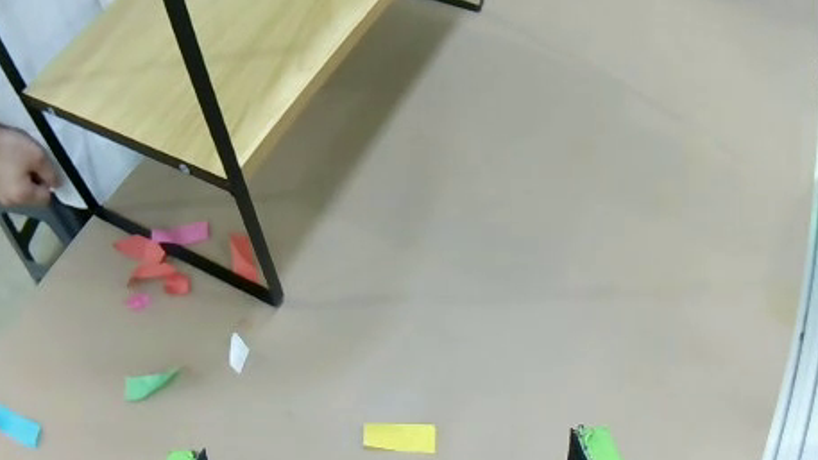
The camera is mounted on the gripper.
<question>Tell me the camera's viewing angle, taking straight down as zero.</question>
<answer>33°</answer>
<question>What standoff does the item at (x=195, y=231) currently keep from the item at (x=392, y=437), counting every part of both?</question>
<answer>21.2 centimeters</answer>
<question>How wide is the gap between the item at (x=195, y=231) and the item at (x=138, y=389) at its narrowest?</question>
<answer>11.7 centimeters</answer>
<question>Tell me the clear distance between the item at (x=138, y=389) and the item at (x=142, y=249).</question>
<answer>10.2 centimeters</answer>
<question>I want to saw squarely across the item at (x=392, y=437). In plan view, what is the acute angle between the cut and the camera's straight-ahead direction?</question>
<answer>1°</answer>
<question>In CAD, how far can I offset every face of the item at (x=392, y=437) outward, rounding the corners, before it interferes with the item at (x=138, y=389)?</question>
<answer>14.7 centimeters</answer>
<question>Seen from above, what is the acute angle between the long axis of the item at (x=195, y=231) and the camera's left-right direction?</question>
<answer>13°</answer>
